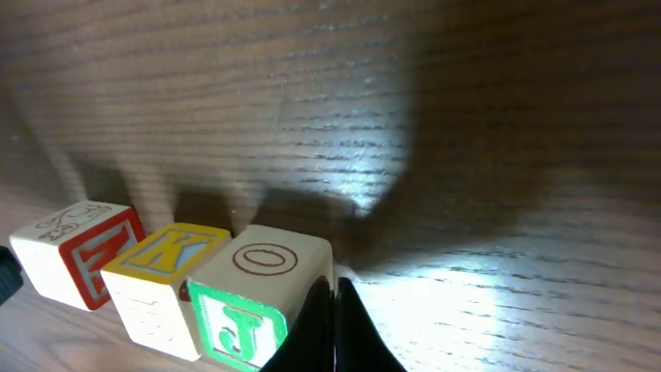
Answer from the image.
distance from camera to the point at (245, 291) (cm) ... 8.2
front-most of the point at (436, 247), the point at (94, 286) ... point at (436, 247)
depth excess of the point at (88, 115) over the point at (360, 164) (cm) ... 3.4
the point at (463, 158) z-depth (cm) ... 7.5
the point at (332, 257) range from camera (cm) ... 10.0
